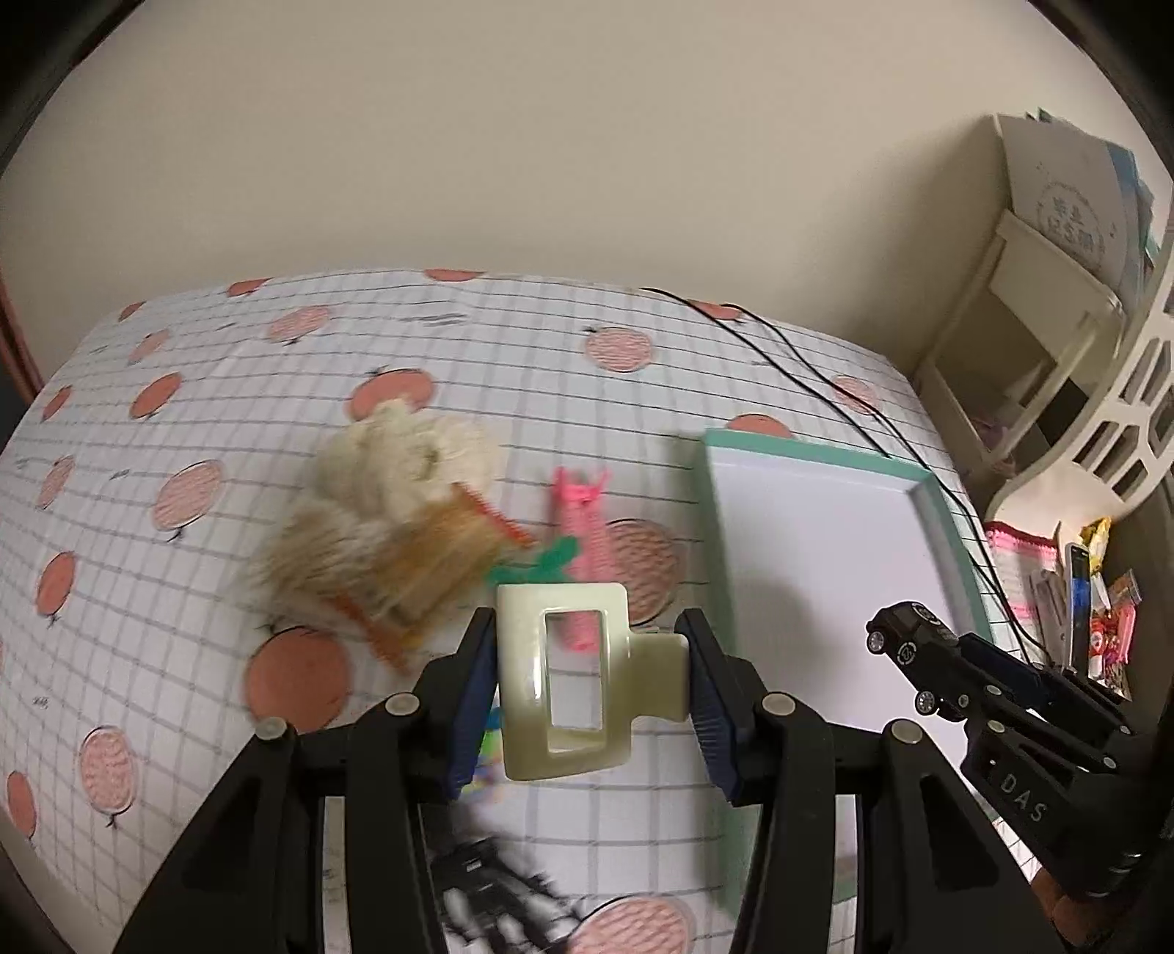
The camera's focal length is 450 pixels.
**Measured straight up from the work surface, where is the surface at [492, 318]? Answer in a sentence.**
It's 0.0 inches up.

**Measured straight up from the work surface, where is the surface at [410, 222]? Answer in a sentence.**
Its height is 1.9 inches.

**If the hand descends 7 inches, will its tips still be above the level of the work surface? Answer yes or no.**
no

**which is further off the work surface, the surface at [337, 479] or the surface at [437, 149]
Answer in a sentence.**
The surface at [437, 149] is higher.

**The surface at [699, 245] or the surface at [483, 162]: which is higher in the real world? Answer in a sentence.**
It's the surface at [483, 162].

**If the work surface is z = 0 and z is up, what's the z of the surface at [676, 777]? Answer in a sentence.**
Its height is 0.0 inches.

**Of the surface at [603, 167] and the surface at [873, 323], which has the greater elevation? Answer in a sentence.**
It's the surface at [603, 167].

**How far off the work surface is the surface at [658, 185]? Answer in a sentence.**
Its height is 4.6 inches.

